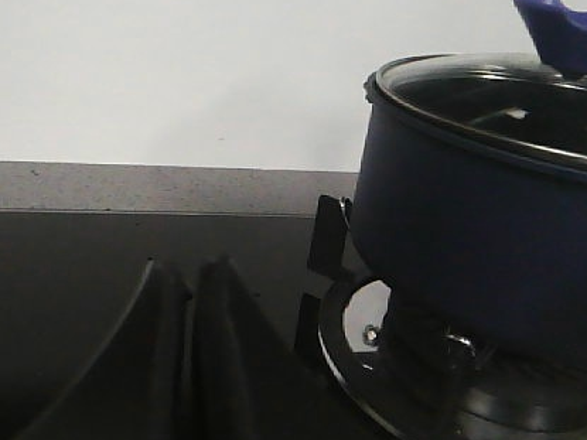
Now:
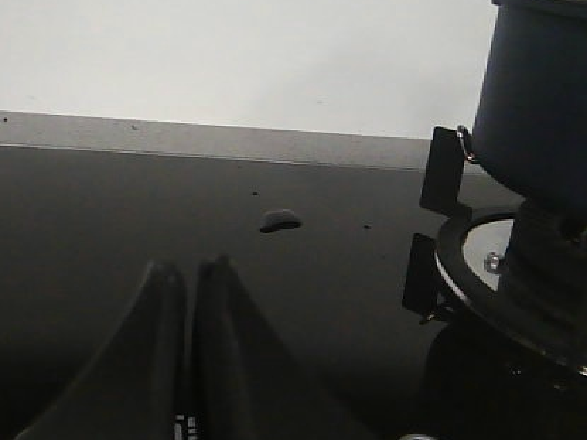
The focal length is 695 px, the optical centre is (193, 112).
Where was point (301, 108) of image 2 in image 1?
[203, 145]
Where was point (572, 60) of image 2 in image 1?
[432, 177]
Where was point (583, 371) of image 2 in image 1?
out of view
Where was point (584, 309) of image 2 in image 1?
[445, 400]
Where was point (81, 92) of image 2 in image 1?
out of view
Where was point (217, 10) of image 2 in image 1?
[116, 53]
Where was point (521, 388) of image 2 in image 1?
out of view
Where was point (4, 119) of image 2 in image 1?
out of view
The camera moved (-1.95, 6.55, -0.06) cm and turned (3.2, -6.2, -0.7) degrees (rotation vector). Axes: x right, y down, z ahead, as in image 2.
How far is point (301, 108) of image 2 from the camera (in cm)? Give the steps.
Same point in image 1: (203, 145)
Lens distortion: small
Without the rotation = (203, 145) rotated by (-3.2, 6.2, 0.7) degrees = (278, 185)
Disparity in y = 185 - 108 = 77 px
Pixels from centre = 185 - 112 = 73 px
Depth = (focal length * move down - pixels from centre * move ahead) / disparity = (695 * 6.55 - 73 * (-0.06)) / 77 = (4552.25 - (-4.38)) / 77 = 4556.63 / 77 = 59.2 cm
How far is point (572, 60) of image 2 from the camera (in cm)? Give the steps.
Same point in image 1: (432, 177)
Lens distortion: small
Without the rotation = (432, 177) rotated by (-3.2, 6.2, 0.7) degrees = (521, 224)
Disparity in y = 224 - 60 = 164 px
Pixels from centre = 224 - 112 = 112 px
Depth = (focal length * move down - pixels from centre * move ahead) / disparity = (695 * 6.55 - 112 * (-0.06)) / 164 = (4552.25 - (-6.72)) / 164 = 4558.97 / 164 = 27.8 cm
